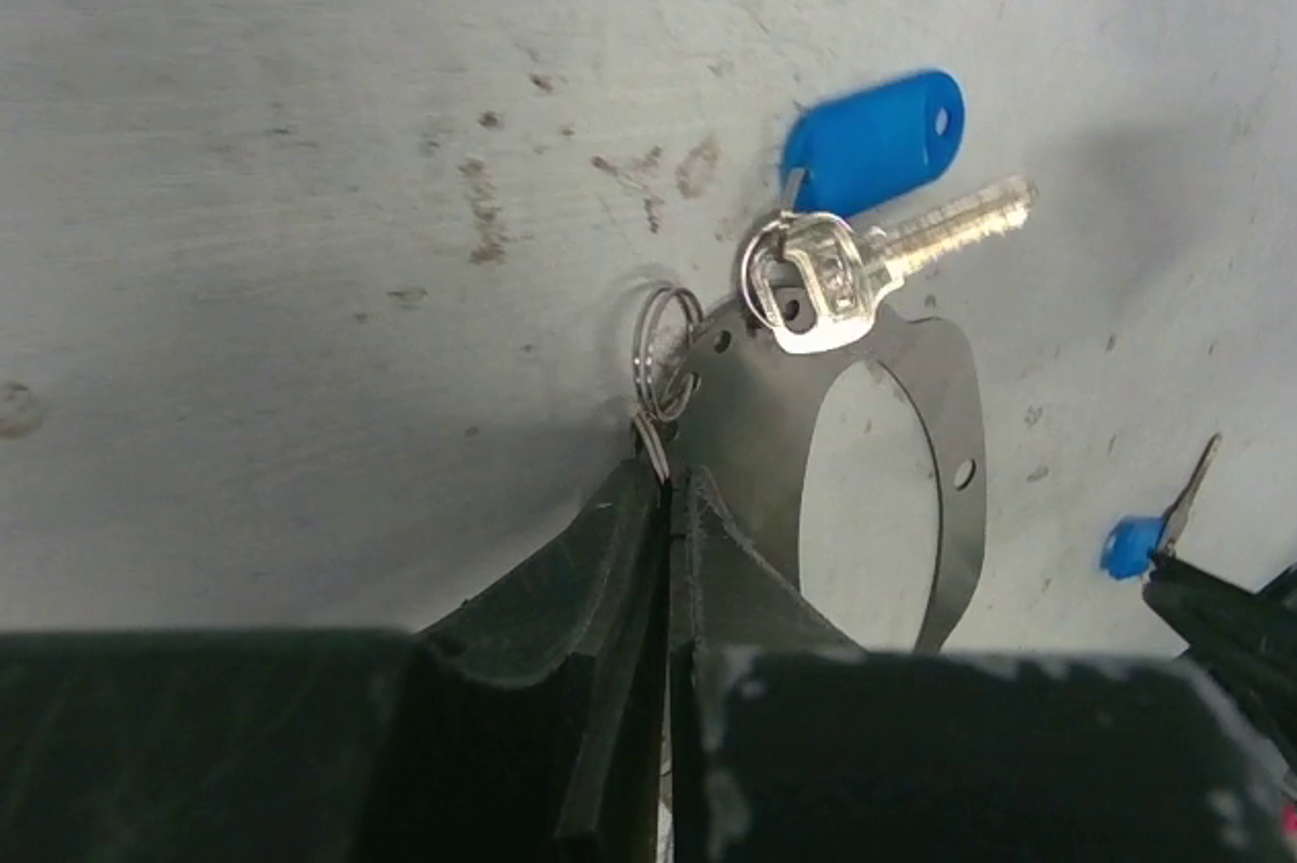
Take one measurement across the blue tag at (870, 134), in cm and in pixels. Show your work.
Actual size ≈ 2.2 cm
Edge pixels: (857, 93), (892, 199)
Size in the image = √((892 − 857)² + (199 − 93)²) = 112 px
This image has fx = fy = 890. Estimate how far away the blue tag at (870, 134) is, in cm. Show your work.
Distance from the camera = focal length × actual size / size in the image = 890 × 2.2 / 112 = 17.5 cm
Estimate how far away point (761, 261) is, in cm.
16.3
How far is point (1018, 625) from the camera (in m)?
0.297
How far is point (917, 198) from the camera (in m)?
0.185
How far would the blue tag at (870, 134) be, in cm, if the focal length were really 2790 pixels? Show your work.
Distance from the camera = focal length × actual size / size in the image = 2790 × 2.2 / 112 = 54.8 cm
